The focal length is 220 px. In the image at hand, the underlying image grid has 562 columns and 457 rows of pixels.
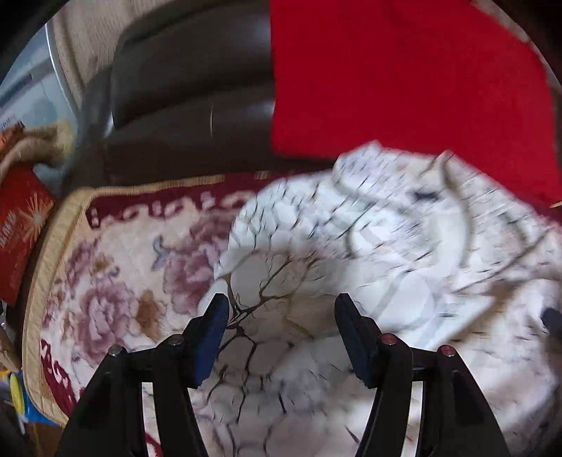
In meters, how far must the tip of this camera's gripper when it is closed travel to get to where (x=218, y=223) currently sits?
0.193

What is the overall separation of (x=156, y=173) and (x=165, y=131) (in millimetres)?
88

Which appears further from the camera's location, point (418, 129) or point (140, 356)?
point (418, 129)

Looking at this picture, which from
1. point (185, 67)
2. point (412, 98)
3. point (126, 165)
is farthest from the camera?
point (126, 165)

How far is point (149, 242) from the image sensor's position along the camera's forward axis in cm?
29.1

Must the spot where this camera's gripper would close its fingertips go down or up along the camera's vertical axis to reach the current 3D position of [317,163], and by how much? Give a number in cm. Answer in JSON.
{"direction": "up", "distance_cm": 15.6}

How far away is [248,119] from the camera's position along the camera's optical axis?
1.020 feet

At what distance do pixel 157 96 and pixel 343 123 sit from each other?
1.327 ft

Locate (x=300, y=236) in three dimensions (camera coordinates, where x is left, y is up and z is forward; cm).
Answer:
(-1.7, 0.5, 19.0)

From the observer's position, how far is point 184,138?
338 millimetres

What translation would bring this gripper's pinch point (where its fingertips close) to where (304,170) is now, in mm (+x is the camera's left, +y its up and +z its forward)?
(-37, 147, 195)

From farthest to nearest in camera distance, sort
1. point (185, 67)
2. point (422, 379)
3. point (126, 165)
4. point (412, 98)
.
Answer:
point (126, 165), point (185, 67), point (412, 98), point (422, 379)

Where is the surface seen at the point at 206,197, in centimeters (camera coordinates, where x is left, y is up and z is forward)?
(12.2, 7.2, 33.3)

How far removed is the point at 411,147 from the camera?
281 millimetres

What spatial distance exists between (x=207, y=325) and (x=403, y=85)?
0.412 metres

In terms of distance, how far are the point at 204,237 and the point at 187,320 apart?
11.5cm

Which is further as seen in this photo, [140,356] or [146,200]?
[146,200]

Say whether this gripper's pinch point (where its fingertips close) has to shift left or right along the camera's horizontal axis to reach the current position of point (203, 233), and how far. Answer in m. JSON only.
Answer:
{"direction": "left", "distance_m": 0.107}

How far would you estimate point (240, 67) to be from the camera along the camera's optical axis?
0.291 metres

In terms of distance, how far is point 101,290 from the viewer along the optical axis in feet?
0.805

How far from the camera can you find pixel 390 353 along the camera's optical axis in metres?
0.067

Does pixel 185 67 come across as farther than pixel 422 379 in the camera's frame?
Yes

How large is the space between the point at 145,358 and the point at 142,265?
9.56 inches

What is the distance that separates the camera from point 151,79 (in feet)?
1.046

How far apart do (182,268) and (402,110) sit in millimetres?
406

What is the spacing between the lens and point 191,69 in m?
0.303

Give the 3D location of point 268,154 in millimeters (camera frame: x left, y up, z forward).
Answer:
(20, 138, 323)
